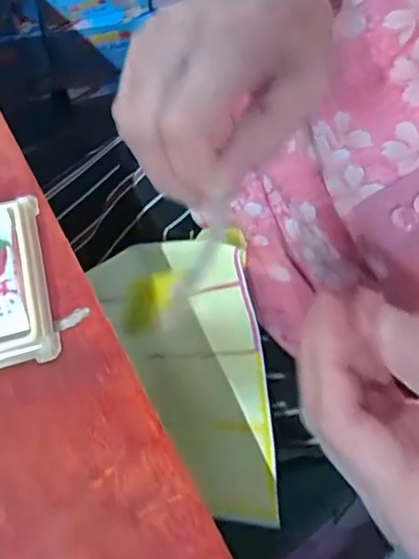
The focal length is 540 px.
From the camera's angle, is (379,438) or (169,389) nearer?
(379,438)

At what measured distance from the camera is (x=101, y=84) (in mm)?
755

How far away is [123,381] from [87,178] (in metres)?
0.251

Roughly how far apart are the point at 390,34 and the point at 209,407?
0.746ft

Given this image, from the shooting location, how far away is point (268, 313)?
0.384 meters

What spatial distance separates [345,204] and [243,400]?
0.422 feet

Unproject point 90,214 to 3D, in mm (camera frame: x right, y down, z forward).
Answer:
(-102, -54, 448)

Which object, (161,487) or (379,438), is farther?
(161,487)

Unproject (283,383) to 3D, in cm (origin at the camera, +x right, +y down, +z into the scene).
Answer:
(4.7, 6.7, 40.7)

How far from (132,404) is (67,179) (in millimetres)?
268

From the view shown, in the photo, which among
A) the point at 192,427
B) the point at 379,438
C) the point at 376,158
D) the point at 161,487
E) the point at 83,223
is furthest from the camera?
the point at 83,223

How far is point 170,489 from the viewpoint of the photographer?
0.245 meters

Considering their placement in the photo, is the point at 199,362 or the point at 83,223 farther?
the point at 83,223

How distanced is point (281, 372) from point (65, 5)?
0.513 metres

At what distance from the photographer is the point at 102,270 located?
420 millimetres

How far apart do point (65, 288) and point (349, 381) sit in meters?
0.129

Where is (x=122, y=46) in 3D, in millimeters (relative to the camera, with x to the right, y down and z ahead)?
(-120, -322, 691)

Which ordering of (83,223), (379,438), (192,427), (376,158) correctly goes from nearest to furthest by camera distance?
(379,438) < (376,158) < (192,427) < (83,223)

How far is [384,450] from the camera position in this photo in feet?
0.688

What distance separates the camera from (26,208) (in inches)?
10.30

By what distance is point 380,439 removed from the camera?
0.212 m

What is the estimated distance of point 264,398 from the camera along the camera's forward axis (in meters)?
0.335

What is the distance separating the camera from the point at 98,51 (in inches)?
27.19
